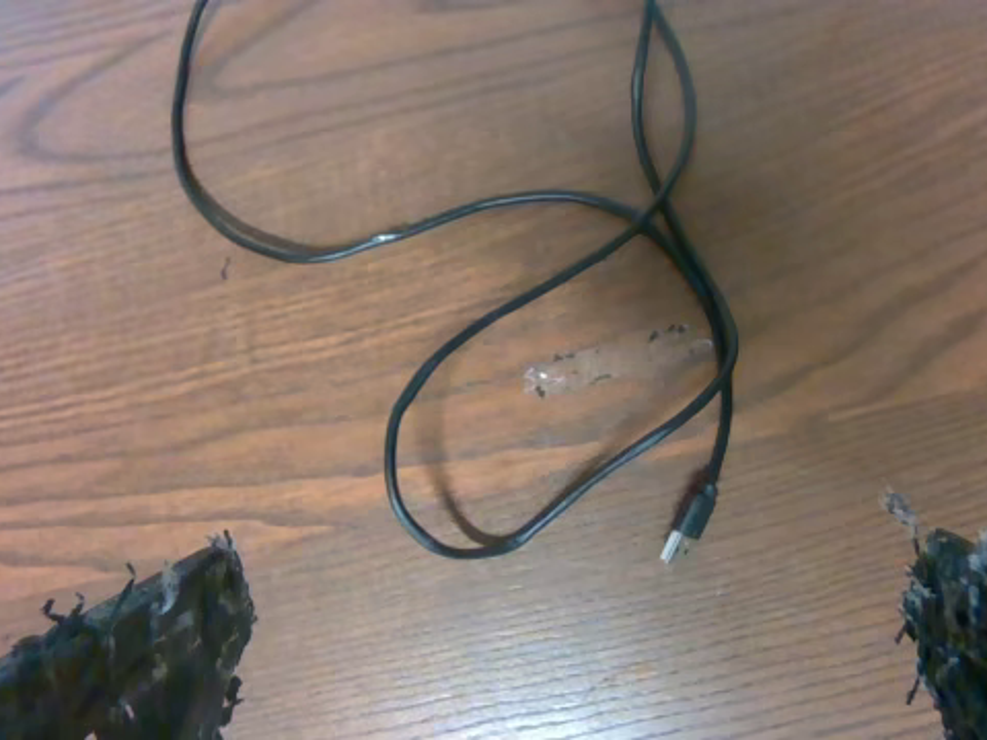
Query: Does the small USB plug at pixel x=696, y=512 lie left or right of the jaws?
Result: Right.
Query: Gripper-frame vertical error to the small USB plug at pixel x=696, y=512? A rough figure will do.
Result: 0.09 meters down.
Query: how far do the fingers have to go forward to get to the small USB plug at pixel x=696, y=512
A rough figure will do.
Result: 0.14 meters.
